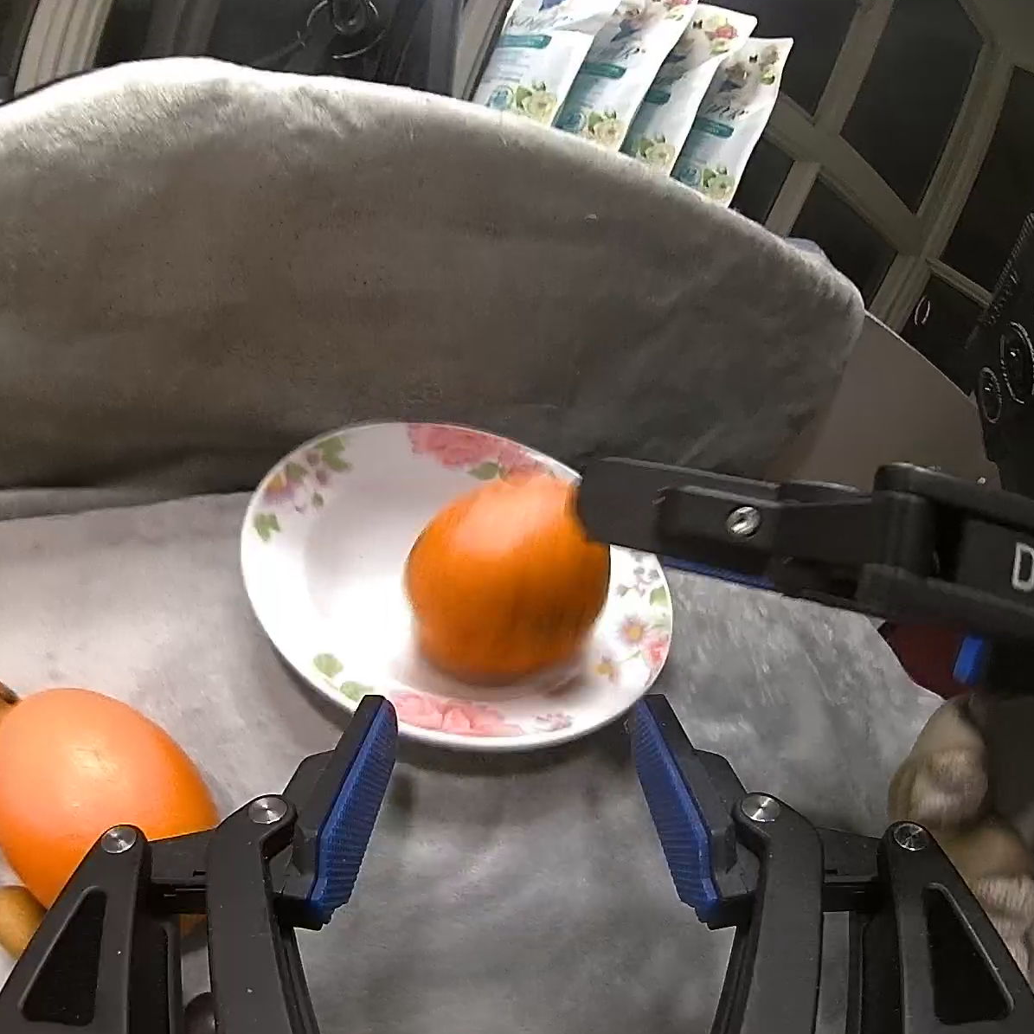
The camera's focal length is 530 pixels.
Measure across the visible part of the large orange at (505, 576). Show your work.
True size ~ 6.1 cm
Edge pixels: (477, 489), (537, 670)
Apparent size = sqrt((537 - 477)**2 + (670 - 489)**2) = 191 px
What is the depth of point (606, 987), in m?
0.128
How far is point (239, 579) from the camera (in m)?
0.198
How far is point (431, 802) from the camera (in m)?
0.163
